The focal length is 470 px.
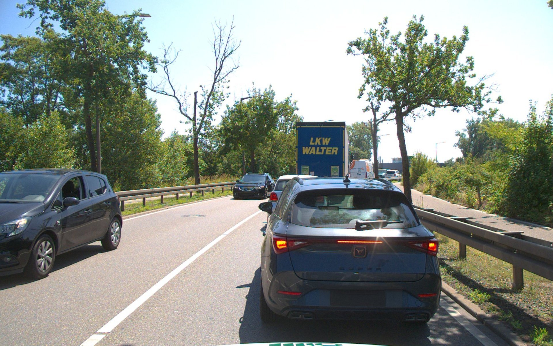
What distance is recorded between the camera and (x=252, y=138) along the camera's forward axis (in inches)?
1548

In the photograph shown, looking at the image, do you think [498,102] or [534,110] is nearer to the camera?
[534,110]

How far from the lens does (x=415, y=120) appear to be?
26.2 metres

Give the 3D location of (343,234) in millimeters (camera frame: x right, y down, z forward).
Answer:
(523, 513, 3900)

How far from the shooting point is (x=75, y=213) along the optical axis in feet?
24.4

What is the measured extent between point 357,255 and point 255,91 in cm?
3737

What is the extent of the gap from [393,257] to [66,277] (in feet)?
16.2

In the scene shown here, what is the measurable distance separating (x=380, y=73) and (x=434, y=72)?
1934 millimetres

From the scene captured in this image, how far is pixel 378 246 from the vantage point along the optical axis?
3.92 meters

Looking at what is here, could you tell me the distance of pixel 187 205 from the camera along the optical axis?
20647mm

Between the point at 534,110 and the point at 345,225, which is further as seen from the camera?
the point at 534,110

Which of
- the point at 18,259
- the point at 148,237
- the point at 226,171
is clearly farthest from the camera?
the point at 226,171

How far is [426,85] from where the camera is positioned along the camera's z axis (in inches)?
577

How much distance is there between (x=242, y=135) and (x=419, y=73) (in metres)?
25.8

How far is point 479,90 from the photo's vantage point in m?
15.5

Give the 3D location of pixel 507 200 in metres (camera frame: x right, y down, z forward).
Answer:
(6.82, 0.86, 14.02)

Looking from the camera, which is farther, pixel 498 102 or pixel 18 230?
pixel 498 102

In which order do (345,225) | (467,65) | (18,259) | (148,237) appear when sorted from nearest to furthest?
(345,225)
(18,259)
(148,237)
(467,65)

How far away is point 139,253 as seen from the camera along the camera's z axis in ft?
28.3

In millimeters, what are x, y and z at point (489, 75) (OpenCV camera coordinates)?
(6442, -2792, 14380)

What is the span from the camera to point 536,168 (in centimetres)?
1287

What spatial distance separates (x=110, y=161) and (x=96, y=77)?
12553 mm

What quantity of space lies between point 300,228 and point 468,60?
14147 mm
